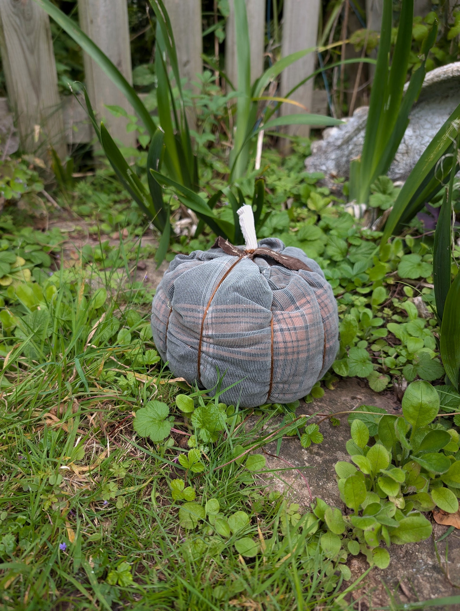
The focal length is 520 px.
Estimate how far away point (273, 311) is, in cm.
48.1
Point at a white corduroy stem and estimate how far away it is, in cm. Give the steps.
Location: (248, 226)
Opposite edges: (244, 206), (252, 250)
Apparent size = √((252 - 244)² + (250 - 206)²) = 45 px
True size ≈ 4.7 cm
Distance = focal length · true size / apparent size = 520 · 4.7 / 45 = 54.3 cm
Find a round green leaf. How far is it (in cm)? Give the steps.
Location: (420, 404)
Opposite edges: (418, 428), (422, 380)
Apparent size = √((422 - 418)² + (428 - 380)²) = 48 px
True size ≈ 4.1 cm
Distance = focal length · true size / apparent size = 520 · 4.1 / 48 = 44.4 cm
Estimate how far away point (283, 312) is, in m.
0.477
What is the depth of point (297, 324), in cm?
47.4
